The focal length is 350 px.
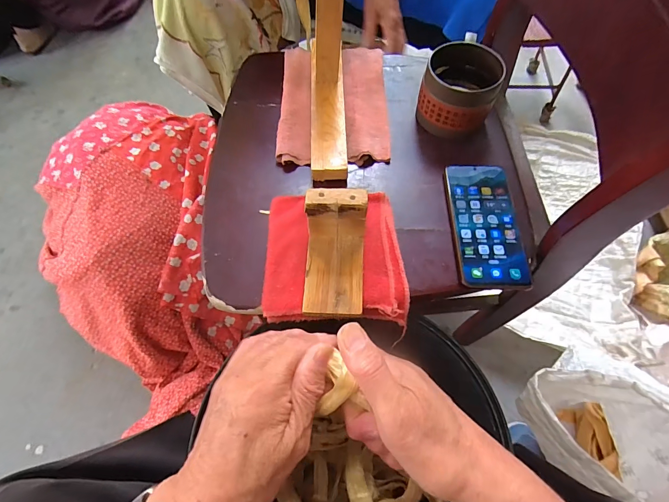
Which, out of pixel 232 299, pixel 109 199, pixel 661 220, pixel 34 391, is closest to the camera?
pixel 232 299

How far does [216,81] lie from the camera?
69.8 cm

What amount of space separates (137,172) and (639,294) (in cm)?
111.0

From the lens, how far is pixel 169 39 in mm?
610

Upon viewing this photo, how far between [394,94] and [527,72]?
0.90m

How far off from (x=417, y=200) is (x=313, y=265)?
0.16 m

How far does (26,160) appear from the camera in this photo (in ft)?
3.77

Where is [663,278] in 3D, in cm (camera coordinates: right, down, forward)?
(77.7, 6.4, 82.0)

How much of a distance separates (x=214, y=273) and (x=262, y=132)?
0.21 m

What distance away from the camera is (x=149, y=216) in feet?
2.19

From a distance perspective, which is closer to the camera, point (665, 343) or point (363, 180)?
point (363, 180)

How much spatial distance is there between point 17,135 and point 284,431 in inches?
60.64

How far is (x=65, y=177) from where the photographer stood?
702mm

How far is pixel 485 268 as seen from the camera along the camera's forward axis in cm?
38.0

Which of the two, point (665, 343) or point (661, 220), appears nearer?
point (665, 343)

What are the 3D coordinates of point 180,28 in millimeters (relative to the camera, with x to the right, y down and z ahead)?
(-269, -387, 605)

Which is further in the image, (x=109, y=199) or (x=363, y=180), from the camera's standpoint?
(x=109, y=199)

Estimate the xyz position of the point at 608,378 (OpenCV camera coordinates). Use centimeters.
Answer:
(26.6, 12.4, 33.8)

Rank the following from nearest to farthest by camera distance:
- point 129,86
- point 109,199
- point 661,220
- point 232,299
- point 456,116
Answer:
point 232,299 → point 456,116 → point 109,199 → point 661,220 → point 129,86

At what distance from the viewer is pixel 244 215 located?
425 mm

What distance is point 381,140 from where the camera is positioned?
1.517 feet

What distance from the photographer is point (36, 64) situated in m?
1.36

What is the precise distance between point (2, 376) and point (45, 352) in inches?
3.46
